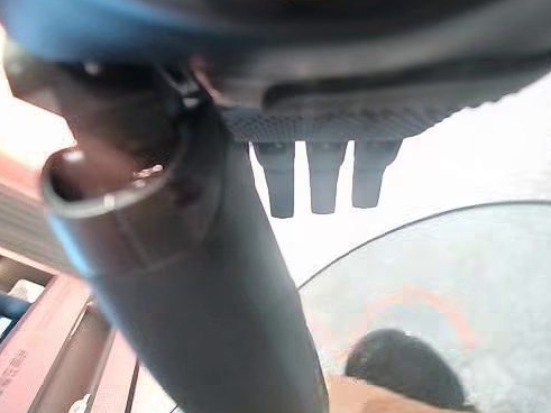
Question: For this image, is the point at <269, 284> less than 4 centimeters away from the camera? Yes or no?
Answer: No

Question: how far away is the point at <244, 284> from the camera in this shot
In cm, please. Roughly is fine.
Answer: 7

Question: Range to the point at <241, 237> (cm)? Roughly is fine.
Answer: 6

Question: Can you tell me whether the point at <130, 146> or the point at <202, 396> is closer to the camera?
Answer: point at <130, 146>

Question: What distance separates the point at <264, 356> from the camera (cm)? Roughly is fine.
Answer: 7

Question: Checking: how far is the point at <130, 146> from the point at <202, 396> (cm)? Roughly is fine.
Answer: 6

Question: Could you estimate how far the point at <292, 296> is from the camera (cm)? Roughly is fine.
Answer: 8

